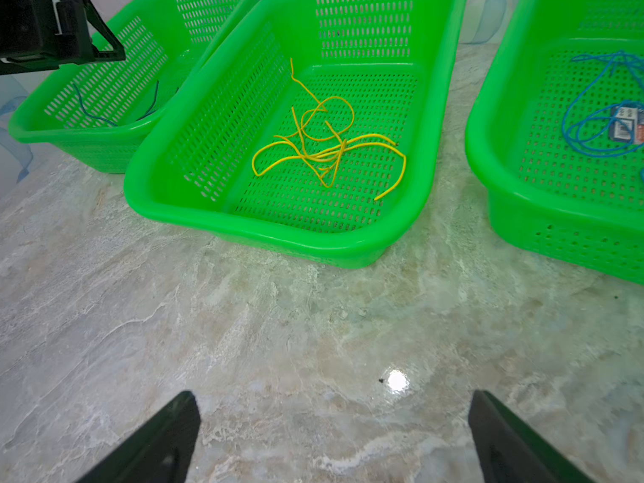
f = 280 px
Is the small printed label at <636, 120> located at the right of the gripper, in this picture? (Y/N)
Y
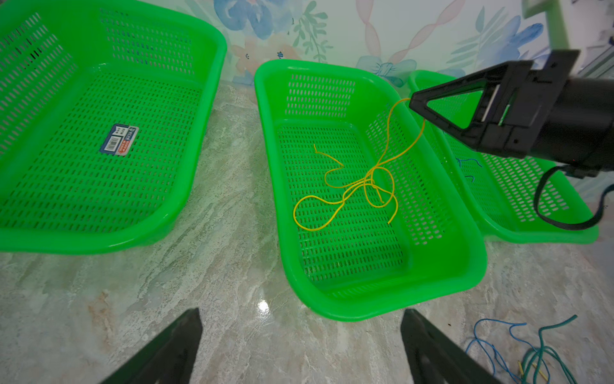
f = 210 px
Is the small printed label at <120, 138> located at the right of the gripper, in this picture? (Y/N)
N
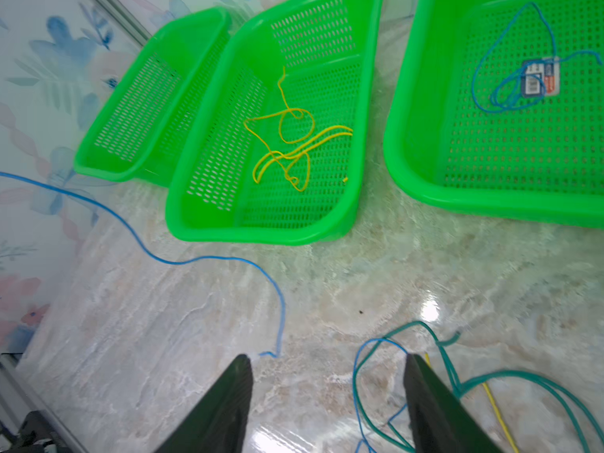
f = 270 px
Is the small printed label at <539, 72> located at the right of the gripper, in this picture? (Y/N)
Y
